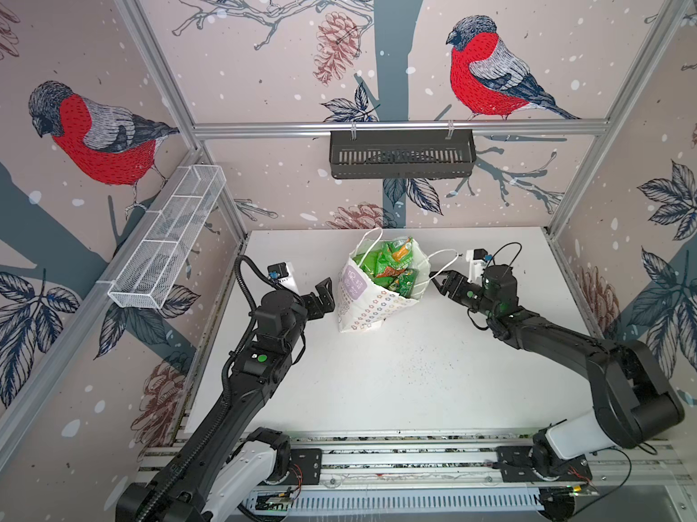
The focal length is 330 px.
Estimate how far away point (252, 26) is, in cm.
77.7
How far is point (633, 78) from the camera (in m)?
0.833
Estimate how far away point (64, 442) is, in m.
0.586
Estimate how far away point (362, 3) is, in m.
0.752
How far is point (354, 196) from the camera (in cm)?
115.0
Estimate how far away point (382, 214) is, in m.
1.220
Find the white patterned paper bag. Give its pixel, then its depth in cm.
(378, 277), 87.0 cm
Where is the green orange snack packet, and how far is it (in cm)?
(397, 256), 88.4 cm
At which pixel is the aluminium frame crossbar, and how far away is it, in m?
(204, 129), 0.935 m
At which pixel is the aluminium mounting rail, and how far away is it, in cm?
(155, 463), 77.1 cm
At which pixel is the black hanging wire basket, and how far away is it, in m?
(376, 154), 1.076 m
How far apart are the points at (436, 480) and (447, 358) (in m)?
0.294
